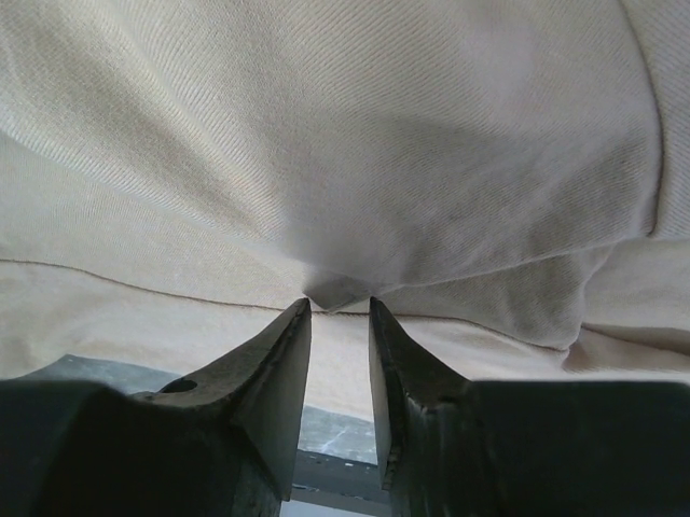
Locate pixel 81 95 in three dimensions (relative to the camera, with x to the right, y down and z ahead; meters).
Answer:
(-0.058, -0.034, 0.089)

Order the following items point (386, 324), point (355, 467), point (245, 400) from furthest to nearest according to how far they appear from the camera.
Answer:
point (355, 467), point (386, 324), point (245, 400)

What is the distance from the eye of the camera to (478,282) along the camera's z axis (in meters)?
0.131

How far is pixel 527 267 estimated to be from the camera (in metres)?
0.121

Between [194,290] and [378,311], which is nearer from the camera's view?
[378,311]

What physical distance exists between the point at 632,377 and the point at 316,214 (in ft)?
0.370

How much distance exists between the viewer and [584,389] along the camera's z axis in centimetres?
3.3

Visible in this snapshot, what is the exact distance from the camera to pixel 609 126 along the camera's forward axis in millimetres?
81

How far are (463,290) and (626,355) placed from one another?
0.057m

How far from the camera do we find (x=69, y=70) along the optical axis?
8.7cm

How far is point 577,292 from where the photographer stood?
0.119 metres

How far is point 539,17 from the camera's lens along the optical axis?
7.3 cm

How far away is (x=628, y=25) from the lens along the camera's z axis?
0.070m

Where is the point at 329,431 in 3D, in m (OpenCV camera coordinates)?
(-0.015, 0.108, 0.261)

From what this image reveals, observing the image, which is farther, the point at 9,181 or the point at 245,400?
the point at 9,181

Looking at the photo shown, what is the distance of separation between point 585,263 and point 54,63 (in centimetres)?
13.3

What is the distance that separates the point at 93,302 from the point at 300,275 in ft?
0.337

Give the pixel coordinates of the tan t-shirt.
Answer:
(345, 129)
